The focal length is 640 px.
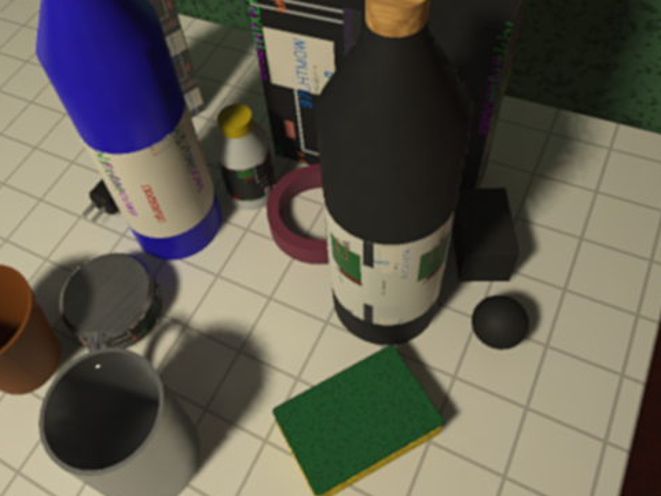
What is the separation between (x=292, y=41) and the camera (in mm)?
509

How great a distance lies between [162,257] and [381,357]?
0.226 m

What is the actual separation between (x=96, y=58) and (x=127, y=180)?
0.120 m

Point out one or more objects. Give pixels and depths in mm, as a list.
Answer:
- ball (500, 322): 502 mm
- bottle (392, 164): 341 mm
- box (484, 235): 536 mm

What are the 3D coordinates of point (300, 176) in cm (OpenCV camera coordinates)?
(-3.0, -6.8, 60.6)

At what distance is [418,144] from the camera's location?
1.103ft

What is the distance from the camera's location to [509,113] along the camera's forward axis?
2.189ft

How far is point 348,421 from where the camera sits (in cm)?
47.8

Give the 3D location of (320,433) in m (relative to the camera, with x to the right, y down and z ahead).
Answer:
(-0.008, 0.135, 0.474)

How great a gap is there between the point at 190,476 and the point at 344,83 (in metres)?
0.318

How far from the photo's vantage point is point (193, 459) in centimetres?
47.9

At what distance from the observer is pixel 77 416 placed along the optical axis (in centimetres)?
45.3

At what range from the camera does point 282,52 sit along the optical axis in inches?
20.62

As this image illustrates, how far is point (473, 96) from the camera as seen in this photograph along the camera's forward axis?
48.5 centimetres

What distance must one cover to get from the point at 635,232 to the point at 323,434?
1.072 feet
